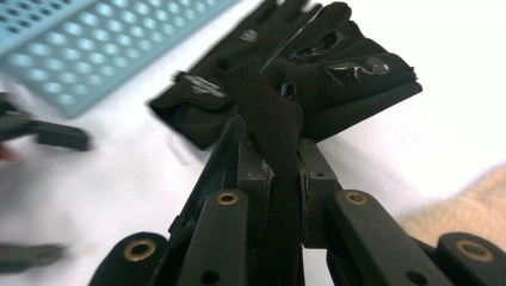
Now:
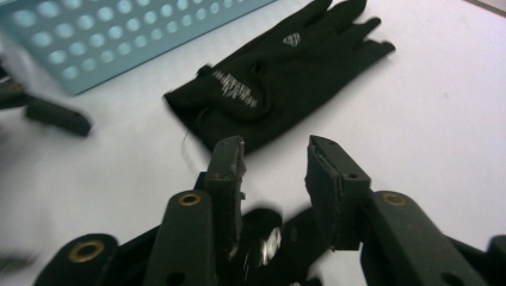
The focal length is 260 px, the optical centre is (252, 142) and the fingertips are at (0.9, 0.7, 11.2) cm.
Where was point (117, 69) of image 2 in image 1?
[105, 89]
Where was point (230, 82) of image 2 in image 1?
[201, 81]
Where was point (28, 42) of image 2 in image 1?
[25, 78]
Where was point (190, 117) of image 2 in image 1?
[170, 116]
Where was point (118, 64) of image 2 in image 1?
[105, 85]
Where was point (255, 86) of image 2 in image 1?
[222, 80]
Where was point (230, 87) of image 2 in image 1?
[201, 85]
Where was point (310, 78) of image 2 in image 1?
[268, 66]
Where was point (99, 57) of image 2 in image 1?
[88, 81]
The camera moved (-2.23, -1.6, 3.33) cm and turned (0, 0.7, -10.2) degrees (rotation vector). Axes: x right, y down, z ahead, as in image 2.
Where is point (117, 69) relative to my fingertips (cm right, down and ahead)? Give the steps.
Match in image 1: (105, 89)
Lens distortion: small
Without the rotation = (105, 89) rotated by (0, -0.7, 10.2) degrees = (113, 63)
Disparity in y = 63 − 69 = -6 px, too small to triangulate
Depth by eye ≈ 22.7 cm
Right of the camera = (x − centre x) × depth ÷ focal length = (117 − 252) × 22.7 ÷ 260 = -11.8 cm
Down from the camera = (y − centre y) × depth ÷ focal length = (69 − 142) × 22.7 ÷ 260 = -6.4 cm
From the fingertips = (right, down, depth) − fingertips = (-11.8, -6.4, 22.7) − (0.9, 0.7, 11.2) = (-12.7, -7.1, 11.5) cm
Between the fingers? no
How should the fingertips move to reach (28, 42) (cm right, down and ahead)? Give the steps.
Match in image 1: (25, 78)
Lens distortion: small
Without the rotation = (25, 78) rotated by (0, -0.7, 10.2) degrees = (35, 37)
Disparity in x = 35 − 28 = 7 px, too small to triangulate
Depth by eye ≈ 17.5 cm
Right of the camera = (x − centre x) × depth ÷ focal length = (28 − 252) × 17.5 ÷ 260 = -15.1 cm
Down from the camera = (y − centre y) × depth ÷ focal length = (42 − 142) × 17.5 ÷ 260 = -6.7 cm
From the fingertips = (right, down, depth) − fingertips = (-15.1, -6.7, 17.5) − (0.9, 0.7, 11.2) = (-16.0, -7.4, 6.3) cm
Between the fingers? no
